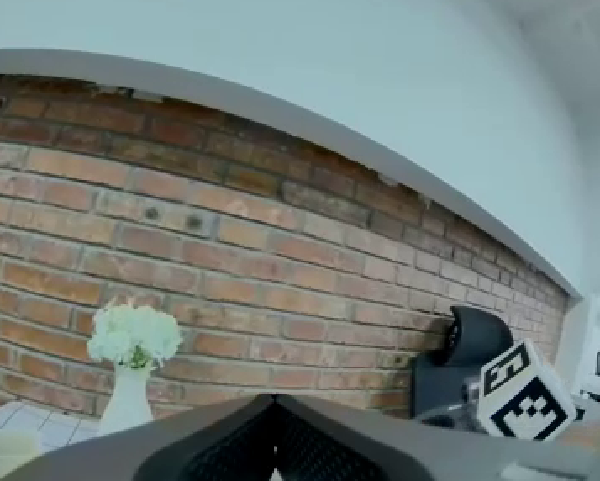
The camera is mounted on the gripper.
Query: Camera-to-surface at x=86, y=397 range (mm)?
Result: 347 mm
Query: Give me the depth of the surface at x=335, y=359. Answer in mm.
Result: 576 mm
Query: How far does the surface at x=274, y=241 sit from the surface at x=335, y=359 (mm)?
Result: 322 mm
Query: How far off is the surface at x=274, y=241 from whoever took this picture (mm)?
Result: 537 mm
Query: What's the distance to the surface at x=315, y=461 from the camera position (mm)?
Result: 68 mm
Query: I want to know how far the surface at x=100, y=308 is from the camera. Answer in mm.
Result: 384 mm
